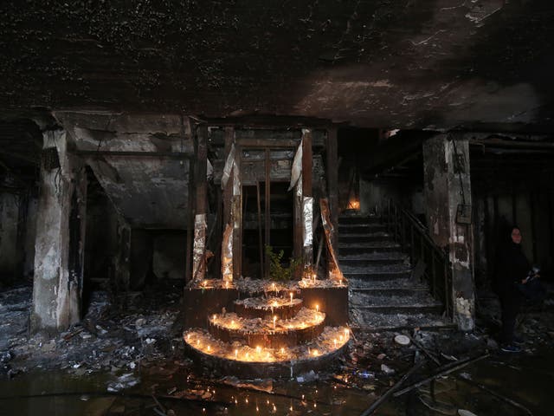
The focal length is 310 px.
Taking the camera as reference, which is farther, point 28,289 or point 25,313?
point 28,289

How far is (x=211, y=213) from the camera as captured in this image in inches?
315

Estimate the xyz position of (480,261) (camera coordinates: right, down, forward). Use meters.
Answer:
(6.80, 1.78, 10.41)

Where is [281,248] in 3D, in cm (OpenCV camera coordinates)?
(14, 118, 919)

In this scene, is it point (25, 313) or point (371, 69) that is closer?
point (371, 69)

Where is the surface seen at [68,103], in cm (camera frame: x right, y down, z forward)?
(-334, -167, 500)

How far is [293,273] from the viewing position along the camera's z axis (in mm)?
6141

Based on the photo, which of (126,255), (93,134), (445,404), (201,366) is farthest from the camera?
(126,255)

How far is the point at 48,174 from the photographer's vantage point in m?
5.88

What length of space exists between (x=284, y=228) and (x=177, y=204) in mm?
2943

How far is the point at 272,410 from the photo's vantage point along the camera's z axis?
3537mm

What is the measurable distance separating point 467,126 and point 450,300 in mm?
3551

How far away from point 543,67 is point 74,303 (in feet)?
27.5

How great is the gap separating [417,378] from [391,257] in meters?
3.75

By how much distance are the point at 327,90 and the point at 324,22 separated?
1591 mm

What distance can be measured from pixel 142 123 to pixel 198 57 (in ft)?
9.06

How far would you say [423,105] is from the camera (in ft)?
17.0

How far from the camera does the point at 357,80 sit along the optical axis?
4.29 metres

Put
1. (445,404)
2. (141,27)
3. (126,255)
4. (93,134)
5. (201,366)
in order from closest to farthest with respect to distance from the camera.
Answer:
(141,27) < (445,404) < (201,366) < (93,134) < (126,255)

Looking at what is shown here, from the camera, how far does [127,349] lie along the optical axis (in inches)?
204

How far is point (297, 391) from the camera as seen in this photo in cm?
396

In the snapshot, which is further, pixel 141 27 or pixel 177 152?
pixel 177 152

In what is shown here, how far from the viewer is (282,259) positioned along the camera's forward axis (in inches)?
360
